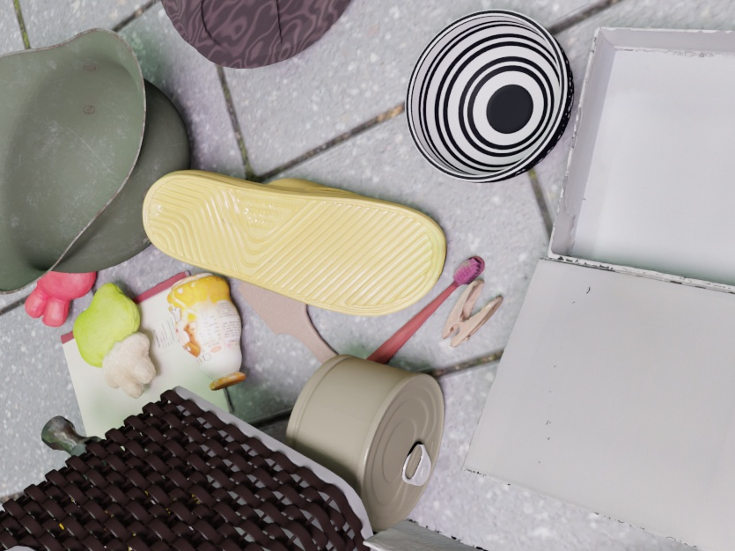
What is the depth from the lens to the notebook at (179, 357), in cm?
86.3
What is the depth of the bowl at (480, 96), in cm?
59.9
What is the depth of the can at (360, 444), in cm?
64.6
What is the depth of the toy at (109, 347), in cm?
84.0
